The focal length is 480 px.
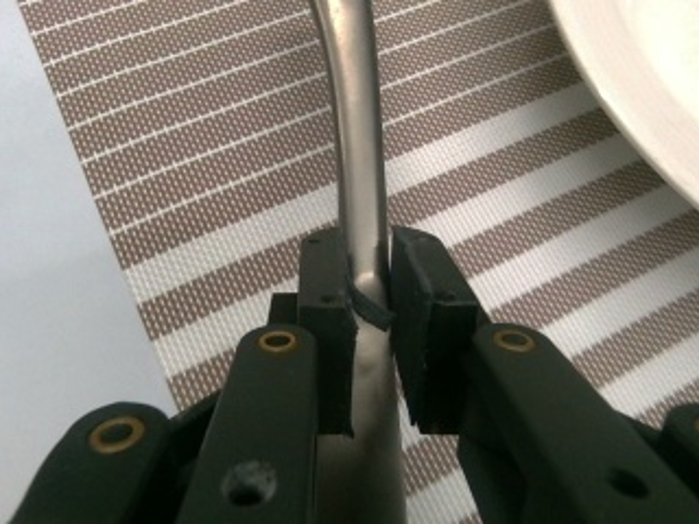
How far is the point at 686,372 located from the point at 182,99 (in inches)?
7.07

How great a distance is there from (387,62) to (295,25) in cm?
3.5

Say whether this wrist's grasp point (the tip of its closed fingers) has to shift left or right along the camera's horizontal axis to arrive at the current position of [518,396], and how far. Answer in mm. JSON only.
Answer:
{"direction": "right", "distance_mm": 19}

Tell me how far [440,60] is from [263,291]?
0.338 feet

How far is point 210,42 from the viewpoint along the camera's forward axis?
15.9 centimetres

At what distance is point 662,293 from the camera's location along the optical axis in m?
0.156

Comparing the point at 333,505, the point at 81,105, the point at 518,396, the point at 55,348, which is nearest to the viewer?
the point at 518,396

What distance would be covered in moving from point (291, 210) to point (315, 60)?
56 mm

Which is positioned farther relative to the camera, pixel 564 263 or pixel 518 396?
pixel 564 263

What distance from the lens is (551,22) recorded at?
0.590ft

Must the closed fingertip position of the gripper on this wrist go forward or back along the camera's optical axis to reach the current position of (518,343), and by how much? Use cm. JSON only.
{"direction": "back", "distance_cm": 3.5}

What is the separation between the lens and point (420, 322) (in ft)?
0.268

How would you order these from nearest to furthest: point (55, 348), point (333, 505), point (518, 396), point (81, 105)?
point (518, 396), point (333, 505), point (55, 348), point (81, 105)

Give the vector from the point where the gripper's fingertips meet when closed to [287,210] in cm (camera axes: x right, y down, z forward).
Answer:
(-2.2, -1.8, 3.5)

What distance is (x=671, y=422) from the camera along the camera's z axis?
2.43 inches

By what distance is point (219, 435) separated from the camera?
0.176 feet

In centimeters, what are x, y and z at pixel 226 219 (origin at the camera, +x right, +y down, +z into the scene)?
(-3.8, -1.3, 14.3)

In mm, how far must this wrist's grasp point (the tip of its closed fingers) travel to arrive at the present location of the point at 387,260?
10

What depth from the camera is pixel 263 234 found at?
143 mm

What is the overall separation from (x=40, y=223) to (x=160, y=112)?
0.050 metres

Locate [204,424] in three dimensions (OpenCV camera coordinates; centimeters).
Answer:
(-2.1, 2.4, 6.8)

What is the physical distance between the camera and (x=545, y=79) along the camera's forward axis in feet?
0.565

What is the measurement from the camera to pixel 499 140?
0.535 feet

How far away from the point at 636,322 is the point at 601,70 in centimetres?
7.6

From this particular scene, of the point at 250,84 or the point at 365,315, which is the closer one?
the point at 365,315

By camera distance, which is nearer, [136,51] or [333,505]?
[333,505]

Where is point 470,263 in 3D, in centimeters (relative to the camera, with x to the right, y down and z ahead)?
(3.7, 0.0, 15.0)
